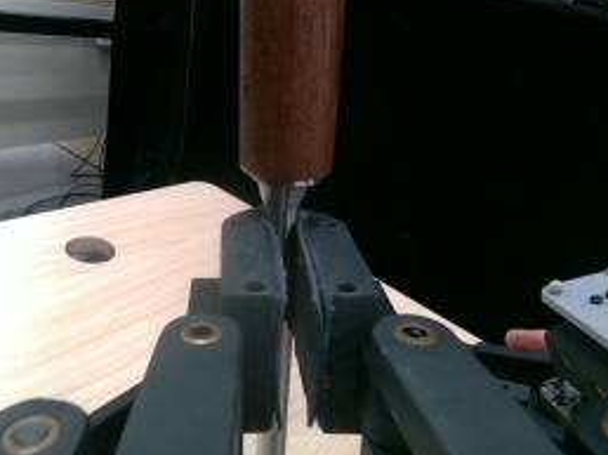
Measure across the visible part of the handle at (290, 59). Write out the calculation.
True size ≈ 1.8 cm
Edge pixels: (241, 59), (340, 61)
Apparent size = √((340 - 241)² + (61 - 59)²) = 99 px
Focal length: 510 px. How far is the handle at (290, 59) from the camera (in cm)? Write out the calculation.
Distance = focal length · true size / apparent size = 510 · 1.8 / 99 = 9.3 cm
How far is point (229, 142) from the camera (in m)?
1.501
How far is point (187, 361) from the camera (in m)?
0.066
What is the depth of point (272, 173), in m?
0.096
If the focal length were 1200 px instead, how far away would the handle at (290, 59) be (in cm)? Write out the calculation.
Distance = focal length · true size / apparent size = 1200 · 1.8 / 99 = 21.8 cm
